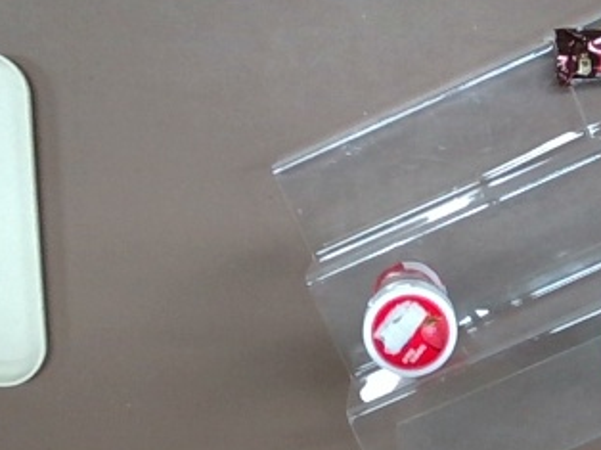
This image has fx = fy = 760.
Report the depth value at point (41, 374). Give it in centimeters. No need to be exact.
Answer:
Point (41, 374) sits about 63 cm away.
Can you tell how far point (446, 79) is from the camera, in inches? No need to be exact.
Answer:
22 in from the camera.
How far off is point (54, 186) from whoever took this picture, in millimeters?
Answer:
It's 608 mm away.
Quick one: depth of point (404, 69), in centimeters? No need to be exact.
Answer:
Somewhere near 55 cm.
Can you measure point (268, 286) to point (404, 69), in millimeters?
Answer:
approx 193 mm
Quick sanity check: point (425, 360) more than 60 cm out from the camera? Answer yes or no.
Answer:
No.
